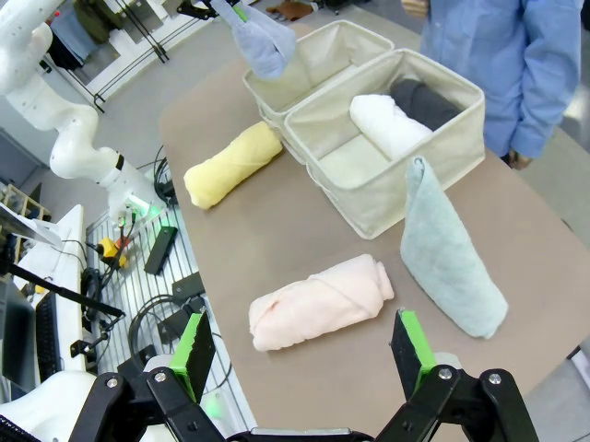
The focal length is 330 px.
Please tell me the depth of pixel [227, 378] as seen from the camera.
678 millimeters, roughly.
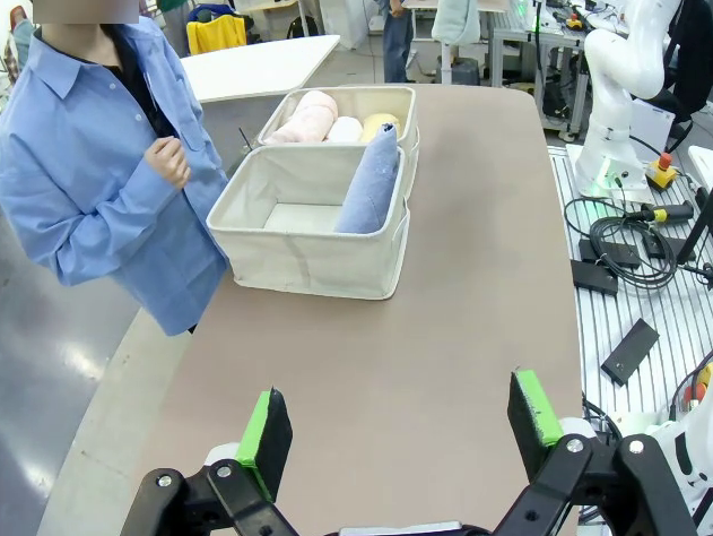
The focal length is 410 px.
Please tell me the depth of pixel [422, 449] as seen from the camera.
474 millimeters, roughly.
